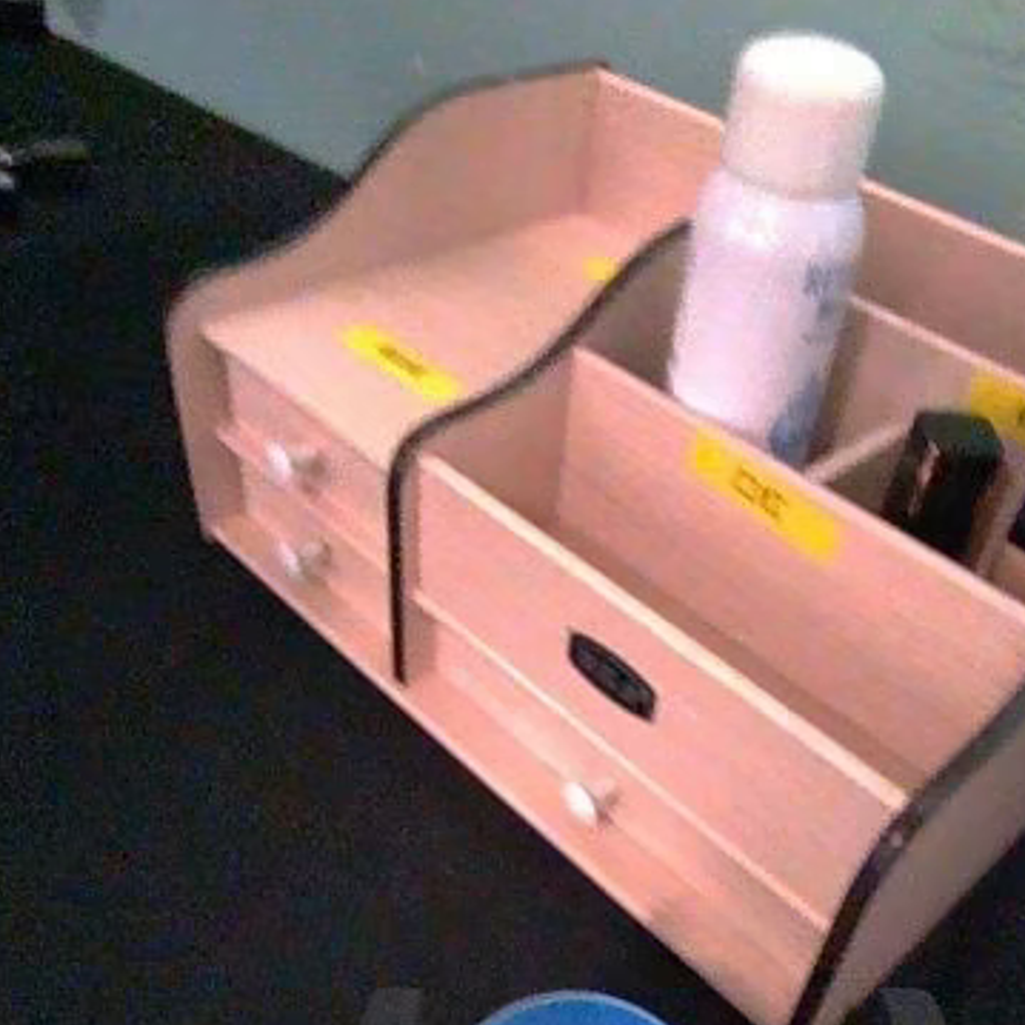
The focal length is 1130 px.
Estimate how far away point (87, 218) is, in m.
0.591
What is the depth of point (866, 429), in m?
0.336
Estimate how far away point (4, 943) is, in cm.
28.6
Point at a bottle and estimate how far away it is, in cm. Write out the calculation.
Pixel: (780, 218)
Opposite edges: (730, 427), (824, 38)
Size in pixels = √((824 - 730)² + (427 - 38)²) = 400 px
Real size ≈ 9.4 cm
Depth = focal length · real size / size in pixels = 1130 · 9.4 / 400 = 26.6 cm
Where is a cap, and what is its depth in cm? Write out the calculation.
Pixel: (806, 104)
Opposite edges: (782, 191), (821, 36)
Size in pixels = √((821 - 782)² + (191 - 36)²) = 160 px
Real size ≈ 3.7 cm
Depth = focal length · real size / size in pixels = 1130 · 3.7 / 160 = 26.1 cm
